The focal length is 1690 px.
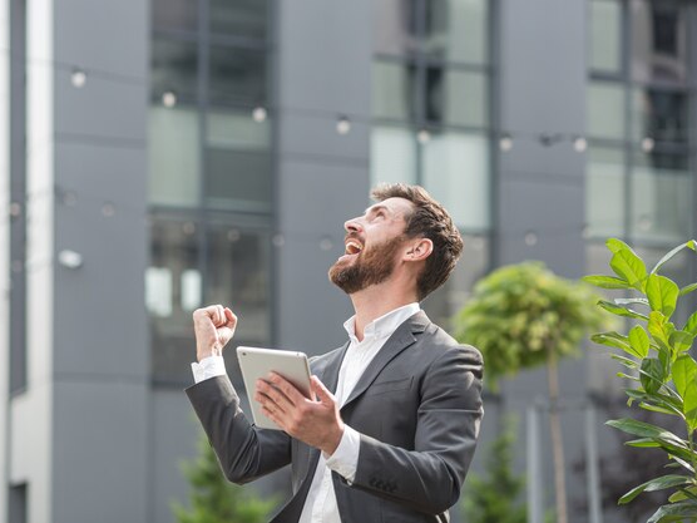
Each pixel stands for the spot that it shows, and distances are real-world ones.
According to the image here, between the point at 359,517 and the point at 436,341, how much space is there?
462mm

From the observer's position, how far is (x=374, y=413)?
151 inches

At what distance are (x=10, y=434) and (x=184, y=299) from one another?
3.70 m

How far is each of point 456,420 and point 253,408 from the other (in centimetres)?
48

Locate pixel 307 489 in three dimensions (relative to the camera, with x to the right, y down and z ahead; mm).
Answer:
(-95, 530, 3924)

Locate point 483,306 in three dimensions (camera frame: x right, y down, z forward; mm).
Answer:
(1618, 542, 20274)

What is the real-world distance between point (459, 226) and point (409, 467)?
21.4 metres

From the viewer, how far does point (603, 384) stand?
25.7 m

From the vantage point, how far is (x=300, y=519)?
12.8 ft

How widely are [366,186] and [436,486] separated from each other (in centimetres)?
2053

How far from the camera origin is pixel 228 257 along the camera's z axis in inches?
924

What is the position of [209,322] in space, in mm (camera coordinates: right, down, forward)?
(-332, 147, 4048)

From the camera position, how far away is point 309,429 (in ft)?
11.2

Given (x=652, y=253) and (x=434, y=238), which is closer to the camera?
(x=434, y=238)

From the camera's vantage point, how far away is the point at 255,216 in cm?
2352

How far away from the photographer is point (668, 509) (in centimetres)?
384

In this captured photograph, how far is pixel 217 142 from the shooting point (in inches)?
907

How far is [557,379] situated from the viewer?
25424 mm

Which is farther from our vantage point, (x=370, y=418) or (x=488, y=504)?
(x=488, y=504)

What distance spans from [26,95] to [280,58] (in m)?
3.58

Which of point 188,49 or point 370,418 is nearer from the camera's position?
point 370,418
